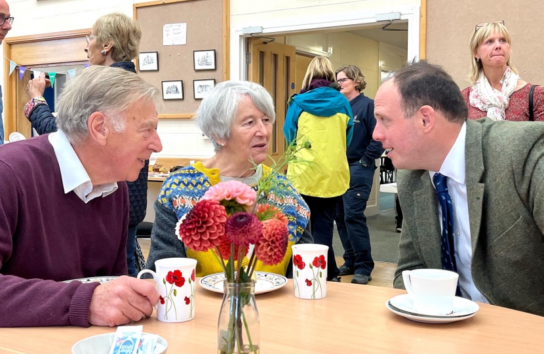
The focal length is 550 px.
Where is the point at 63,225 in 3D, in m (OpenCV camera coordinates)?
(-0.56, 0.13, 1.48)

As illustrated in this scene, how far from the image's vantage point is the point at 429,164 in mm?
1726

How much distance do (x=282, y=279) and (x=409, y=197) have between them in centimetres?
54

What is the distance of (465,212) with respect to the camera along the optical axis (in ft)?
5.52

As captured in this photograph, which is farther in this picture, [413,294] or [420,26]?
[420,26]

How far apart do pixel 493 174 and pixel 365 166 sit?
273 cm

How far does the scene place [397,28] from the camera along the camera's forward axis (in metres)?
6.59

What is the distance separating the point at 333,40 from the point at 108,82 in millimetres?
7605

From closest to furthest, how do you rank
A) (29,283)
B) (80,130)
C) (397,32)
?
(29,283), (80,130), (397,32)

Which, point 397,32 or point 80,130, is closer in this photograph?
point 80,130

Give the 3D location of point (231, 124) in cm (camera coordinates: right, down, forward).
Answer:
(-15, -20, 204)

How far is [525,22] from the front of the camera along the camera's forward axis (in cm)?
427

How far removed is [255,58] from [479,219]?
14.7 feet

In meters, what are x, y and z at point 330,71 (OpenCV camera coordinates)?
(0.42, -0.75, 3.92)

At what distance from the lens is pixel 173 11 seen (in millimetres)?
5938

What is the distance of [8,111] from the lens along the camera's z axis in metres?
7.20

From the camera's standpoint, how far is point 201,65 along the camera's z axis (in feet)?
19.0

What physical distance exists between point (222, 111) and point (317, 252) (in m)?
0.86

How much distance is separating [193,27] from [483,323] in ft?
17.0

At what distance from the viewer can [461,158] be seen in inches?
66.1

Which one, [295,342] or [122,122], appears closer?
[295,342]

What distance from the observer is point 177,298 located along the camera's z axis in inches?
46.7

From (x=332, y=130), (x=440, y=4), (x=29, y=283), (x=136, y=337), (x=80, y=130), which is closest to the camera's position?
(x=136, y=337)
